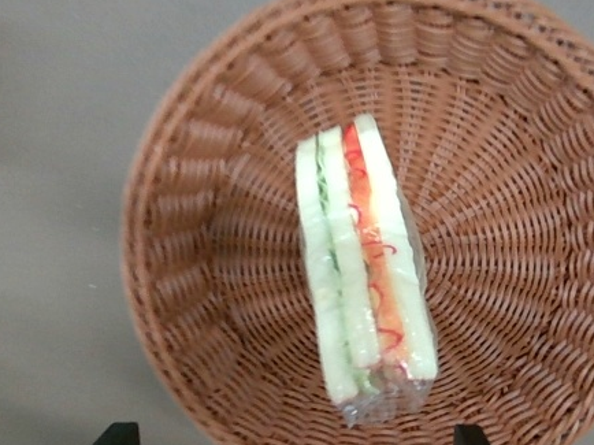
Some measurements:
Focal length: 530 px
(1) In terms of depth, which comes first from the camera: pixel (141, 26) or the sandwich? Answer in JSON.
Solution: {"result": "sandwich"}
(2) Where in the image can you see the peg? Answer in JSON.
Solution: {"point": null}
